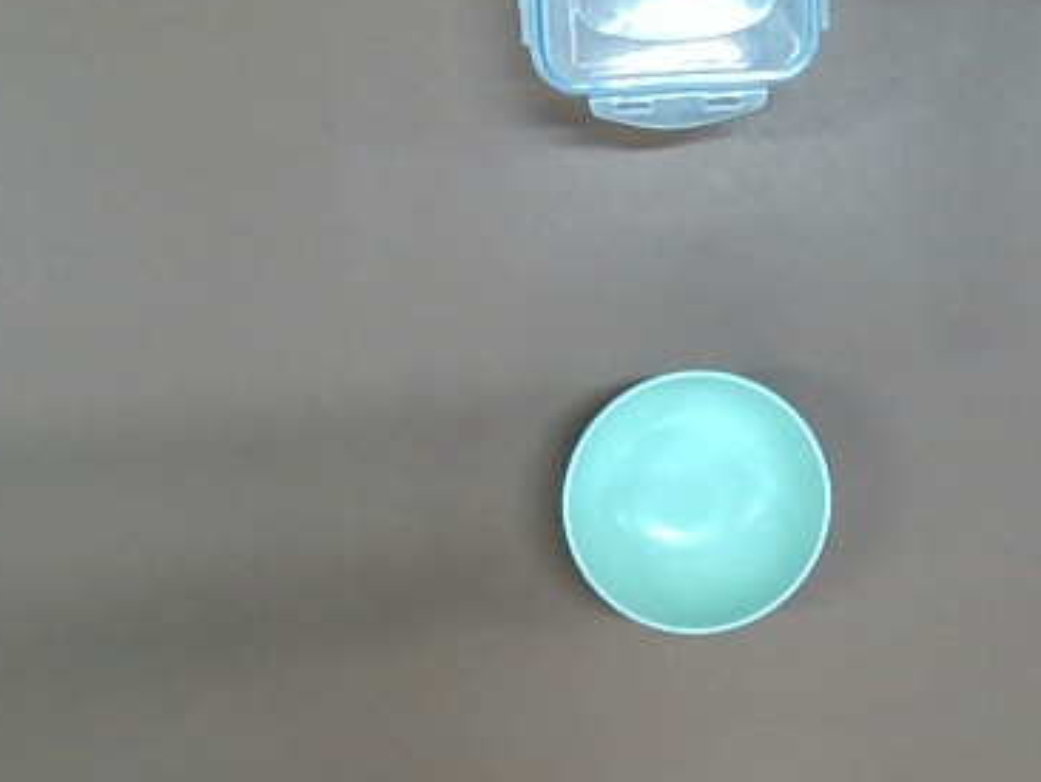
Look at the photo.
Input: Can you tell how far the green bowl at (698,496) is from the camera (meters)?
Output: 0.596
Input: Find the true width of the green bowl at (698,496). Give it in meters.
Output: 0.136
